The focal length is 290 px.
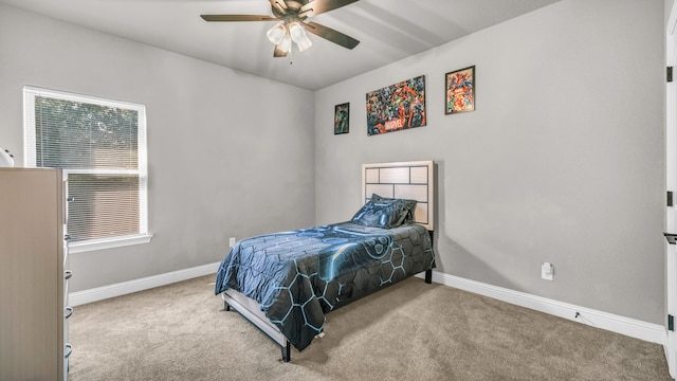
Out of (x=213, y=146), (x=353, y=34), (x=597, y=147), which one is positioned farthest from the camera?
(x=213, y=146)

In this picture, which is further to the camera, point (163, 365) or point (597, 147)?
point (597, 147)

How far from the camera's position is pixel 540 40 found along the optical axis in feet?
8.37

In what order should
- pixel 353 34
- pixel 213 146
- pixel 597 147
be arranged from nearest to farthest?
pixel 597 147 < pixel 353 34 < pixel 213 146

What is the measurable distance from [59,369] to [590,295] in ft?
11.5

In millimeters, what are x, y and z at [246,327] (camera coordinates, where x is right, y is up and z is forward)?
(-730, -1092, 2293)

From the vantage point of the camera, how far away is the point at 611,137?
224 cm

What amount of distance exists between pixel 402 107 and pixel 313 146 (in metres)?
1.74

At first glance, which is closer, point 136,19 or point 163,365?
point 163,365

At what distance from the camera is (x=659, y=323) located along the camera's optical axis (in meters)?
2.06

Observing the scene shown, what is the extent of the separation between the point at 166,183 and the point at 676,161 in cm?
425

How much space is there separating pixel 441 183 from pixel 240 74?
2.96m

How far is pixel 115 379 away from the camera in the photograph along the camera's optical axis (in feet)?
5.58

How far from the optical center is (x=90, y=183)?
2863 millimetres

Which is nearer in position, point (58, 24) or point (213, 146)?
point (58, 24)

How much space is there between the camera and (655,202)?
2084mm

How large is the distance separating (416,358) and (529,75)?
2584 millimetres

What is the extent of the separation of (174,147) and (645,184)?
14.3 ft

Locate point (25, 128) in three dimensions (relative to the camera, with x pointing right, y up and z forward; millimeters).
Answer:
(-2730, 540, 2512)

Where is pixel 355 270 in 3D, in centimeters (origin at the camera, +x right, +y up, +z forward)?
(14, -66, 238)

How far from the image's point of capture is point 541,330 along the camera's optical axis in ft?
7.32

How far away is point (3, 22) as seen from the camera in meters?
2.40

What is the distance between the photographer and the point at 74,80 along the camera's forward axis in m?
2.72
